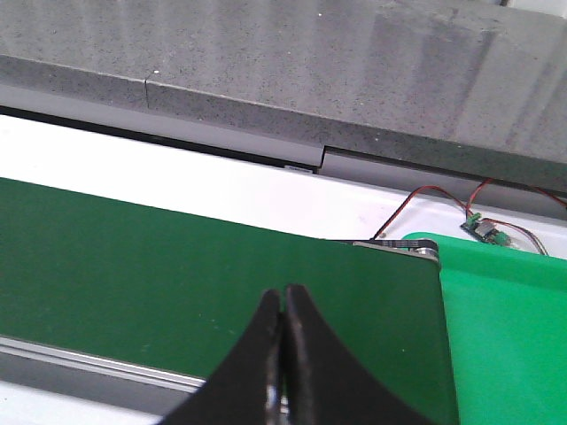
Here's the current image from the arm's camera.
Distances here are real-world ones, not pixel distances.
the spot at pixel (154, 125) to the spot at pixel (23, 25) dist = 23.7 centimeters
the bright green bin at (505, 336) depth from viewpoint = 41.6 centimeters
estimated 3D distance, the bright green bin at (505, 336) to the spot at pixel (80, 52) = 58.6 centimeters
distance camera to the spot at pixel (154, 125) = 58.1 centimeters
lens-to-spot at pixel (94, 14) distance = 66.3 centimeters
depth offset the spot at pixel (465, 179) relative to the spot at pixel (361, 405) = 48.8 centimeters
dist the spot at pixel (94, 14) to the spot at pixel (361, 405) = 73.7 centimeters
